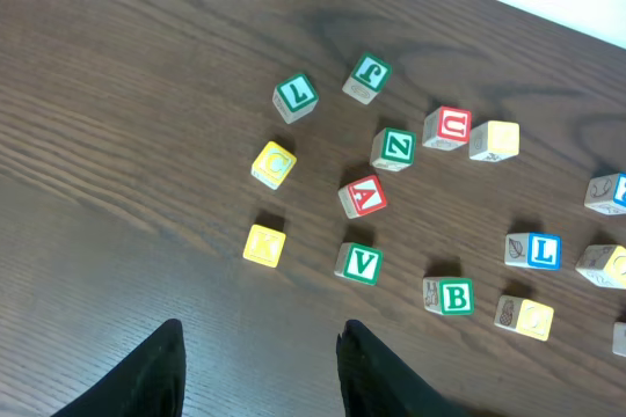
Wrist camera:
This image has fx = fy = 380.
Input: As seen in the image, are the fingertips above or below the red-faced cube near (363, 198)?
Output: Below
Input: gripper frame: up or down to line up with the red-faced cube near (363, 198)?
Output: Down
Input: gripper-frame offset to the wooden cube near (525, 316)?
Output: Right by 234 millimeters, then down by 157 millimeters, then forward by 182 millimeters
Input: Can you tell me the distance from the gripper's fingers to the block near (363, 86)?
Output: Approx. 307 millimeters
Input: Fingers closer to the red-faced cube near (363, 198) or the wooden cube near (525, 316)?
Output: The red-faced cube
